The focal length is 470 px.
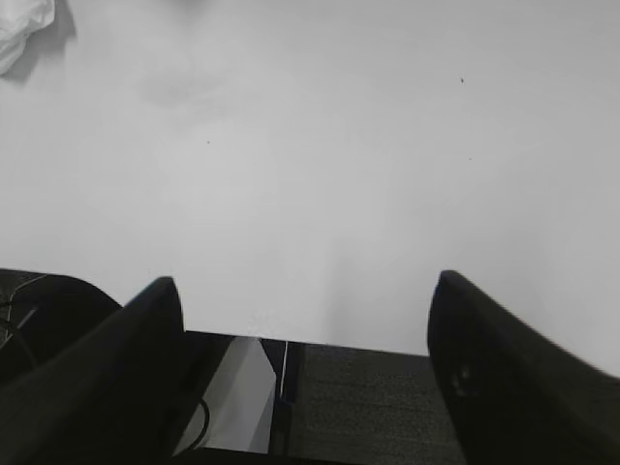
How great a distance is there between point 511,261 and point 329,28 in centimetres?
16.5

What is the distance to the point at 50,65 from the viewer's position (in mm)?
275

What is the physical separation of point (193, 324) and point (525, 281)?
189 mm

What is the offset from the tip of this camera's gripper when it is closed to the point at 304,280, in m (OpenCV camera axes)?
(-0.003, 0.012, 0.150)

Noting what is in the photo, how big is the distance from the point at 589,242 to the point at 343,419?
3.045ft

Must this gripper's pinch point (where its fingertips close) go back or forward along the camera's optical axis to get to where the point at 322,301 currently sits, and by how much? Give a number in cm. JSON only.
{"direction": "forward", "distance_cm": 14.9}

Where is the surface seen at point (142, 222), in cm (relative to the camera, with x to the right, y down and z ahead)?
(-9.7, 0.4, 27.4)

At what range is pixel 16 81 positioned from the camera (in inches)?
10.84

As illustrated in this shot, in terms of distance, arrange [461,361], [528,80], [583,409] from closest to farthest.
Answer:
[583,409] → [461,361] → [528,80]

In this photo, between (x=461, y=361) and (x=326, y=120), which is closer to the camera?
(x=461, y=361)

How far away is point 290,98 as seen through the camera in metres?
0.270

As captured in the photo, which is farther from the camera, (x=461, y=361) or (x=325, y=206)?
(x=325, y=206)

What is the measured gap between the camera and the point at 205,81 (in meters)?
0.271

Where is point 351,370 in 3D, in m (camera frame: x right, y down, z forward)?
(0.088, 0.352, 1.076)

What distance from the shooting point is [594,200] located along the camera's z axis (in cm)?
26.4

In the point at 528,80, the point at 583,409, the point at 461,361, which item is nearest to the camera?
the point at 583,409

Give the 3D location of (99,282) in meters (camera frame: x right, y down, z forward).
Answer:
(-0.122, 0.039, 0.275)

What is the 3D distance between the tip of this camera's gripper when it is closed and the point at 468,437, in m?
0.045

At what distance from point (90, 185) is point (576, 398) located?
267 millimetres

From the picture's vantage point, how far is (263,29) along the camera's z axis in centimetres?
27.0

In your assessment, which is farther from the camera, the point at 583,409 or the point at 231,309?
the point at 231,309

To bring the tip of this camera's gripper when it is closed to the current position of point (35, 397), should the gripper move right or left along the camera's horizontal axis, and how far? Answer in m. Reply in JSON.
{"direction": "left", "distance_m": 0.040}

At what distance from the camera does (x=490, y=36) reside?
265 millimetres

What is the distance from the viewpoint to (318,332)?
271mm

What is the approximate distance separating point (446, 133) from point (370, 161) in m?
0.045

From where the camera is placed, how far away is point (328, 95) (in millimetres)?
269

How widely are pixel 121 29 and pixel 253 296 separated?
0.170 metres
